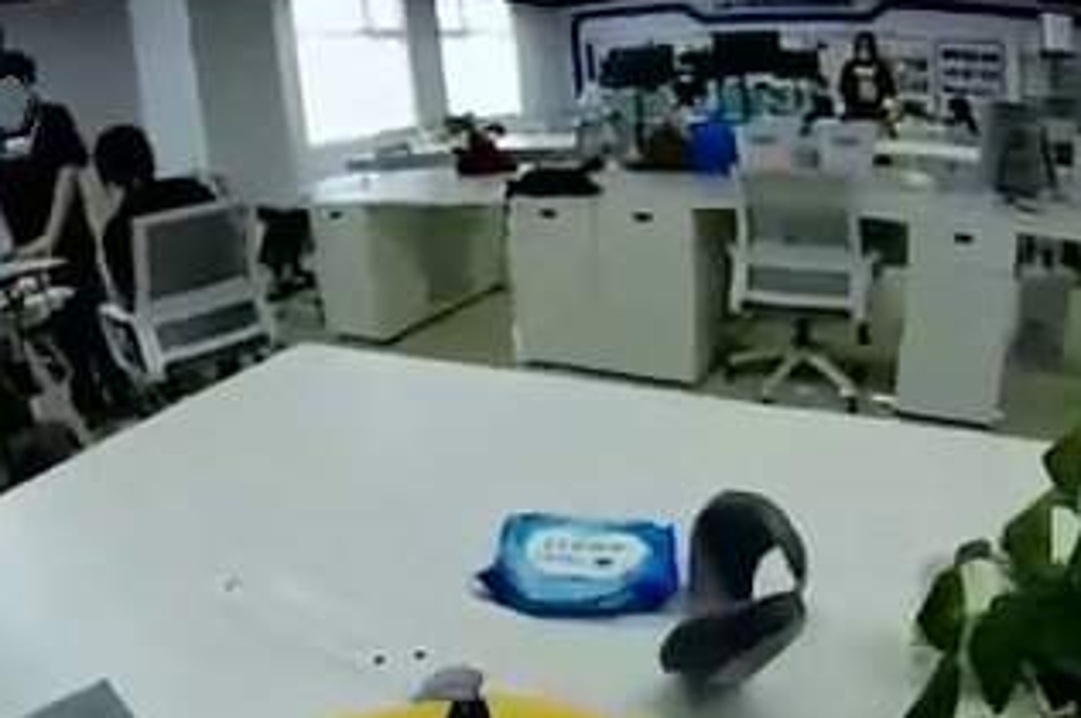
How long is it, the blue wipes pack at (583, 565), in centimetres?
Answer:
~17.2 cm.
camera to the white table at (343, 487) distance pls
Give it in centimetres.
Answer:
~86.0 cm.
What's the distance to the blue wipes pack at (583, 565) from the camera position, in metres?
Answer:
~0.628 m.
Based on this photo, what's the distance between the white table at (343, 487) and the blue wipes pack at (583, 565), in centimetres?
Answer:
~34.0 cm.
